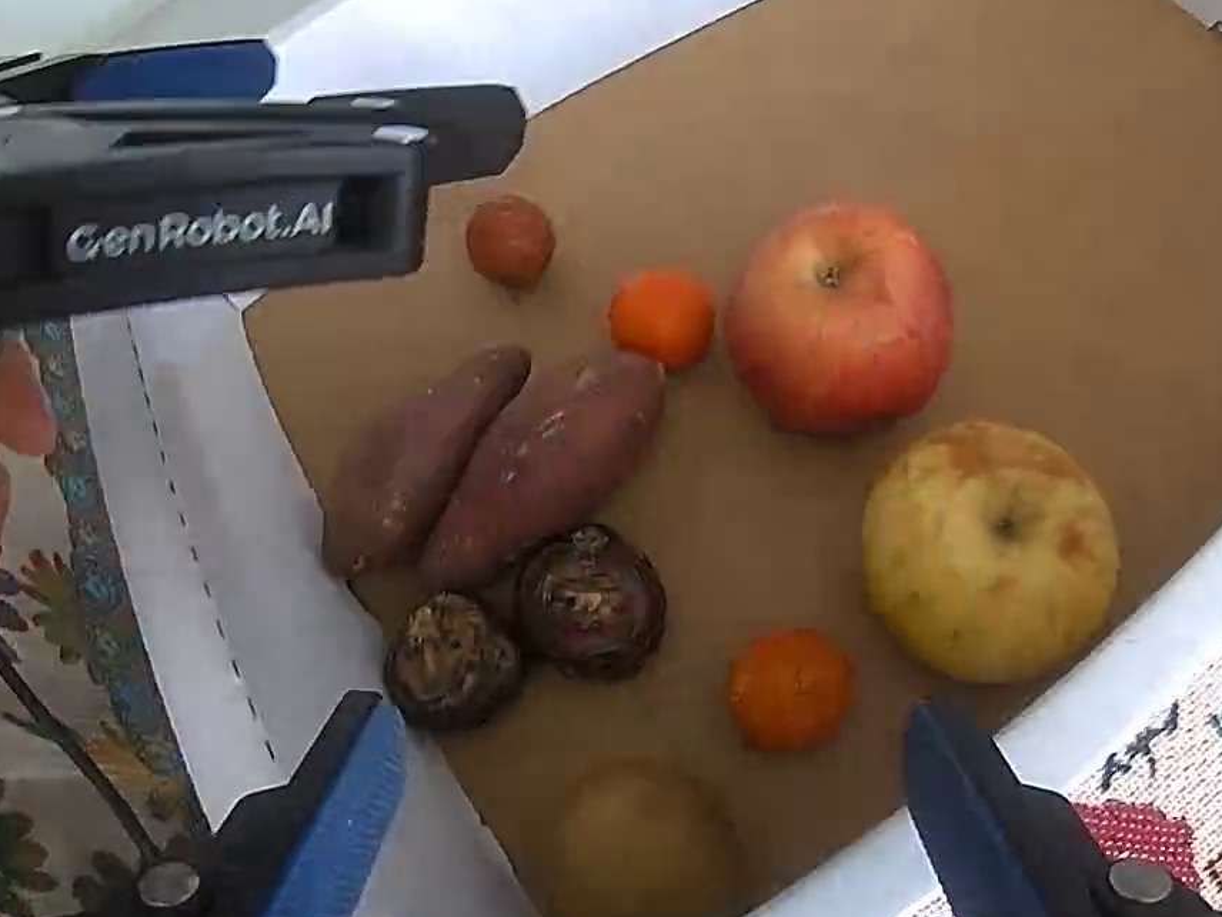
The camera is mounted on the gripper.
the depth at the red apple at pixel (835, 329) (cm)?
Maybe 21.5 centimeters.

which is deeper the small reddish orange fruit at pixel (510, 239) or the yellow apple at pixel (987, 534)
That would be the small reddish orange fruit.

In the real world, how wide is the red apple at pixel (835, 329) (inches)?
Maybe 2.4 inches.

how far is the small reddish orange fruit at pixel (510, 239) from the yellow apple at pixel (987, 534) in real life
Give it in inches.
Somewhere around 7.2 inches.

